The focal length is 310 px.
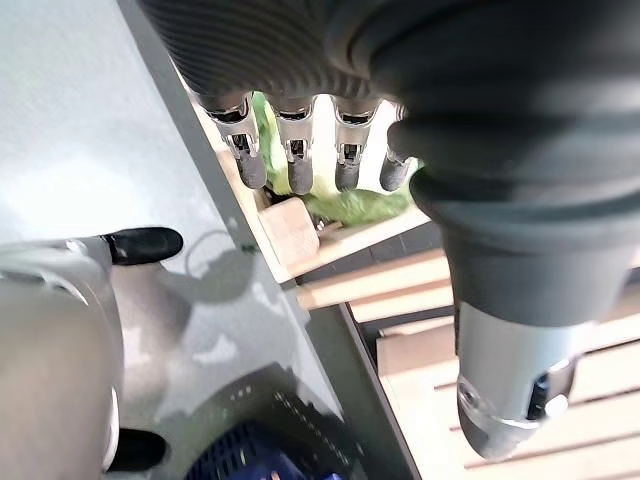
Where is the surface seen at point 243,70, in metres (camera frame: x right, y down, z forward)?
(-0.021, -0.048, 0.080)

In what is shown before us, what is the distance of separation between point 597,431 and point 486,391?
1.806ft

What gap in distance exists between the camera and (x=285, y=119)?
135 mm

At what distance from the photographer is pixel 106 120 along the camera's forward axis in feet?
1.927

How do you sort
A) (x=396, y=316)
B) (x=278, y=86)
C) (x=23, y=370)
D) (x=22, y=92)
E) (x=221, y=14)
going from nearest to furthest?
(x=221, y=14) < (x=278, y=86) < (x=23, y=370) < (x=396, y=316) < (x=22, y=92)

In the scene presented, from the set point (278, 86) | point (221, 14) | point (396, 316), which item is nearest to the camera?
point (221, 14)

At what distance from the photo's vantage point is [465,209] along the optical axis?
60 millimetres

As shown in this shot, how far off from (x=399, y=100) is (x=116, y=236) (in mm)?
604

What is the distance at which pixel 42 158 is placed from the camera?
55.6 cm

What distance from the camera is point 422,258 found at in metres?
0.261

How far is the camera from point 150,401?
63.4cm

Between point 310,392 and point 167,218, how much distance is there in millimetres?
508

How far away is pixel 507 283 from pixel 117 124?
0.731 m

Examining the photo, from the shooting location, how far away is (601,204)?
0.169ft

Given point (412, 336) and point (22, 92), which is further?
point (22, 92)

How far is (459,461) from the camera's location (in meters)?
0.390

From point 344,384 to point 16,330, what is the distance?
70.0 cm

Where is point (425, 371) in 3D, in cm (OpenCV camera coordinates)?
(9.2, 10.7, 29.6)

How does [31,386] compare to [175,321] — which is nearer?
[31,386]

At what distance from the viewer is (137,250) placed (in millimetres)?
549

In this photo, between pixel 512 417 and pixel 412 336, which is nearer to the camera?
pixel 512 417

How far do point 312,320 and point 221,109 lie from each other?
0.673 m

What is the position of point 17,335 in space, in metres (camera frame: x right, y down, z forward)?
(-0.189, 0.047, 0.191)
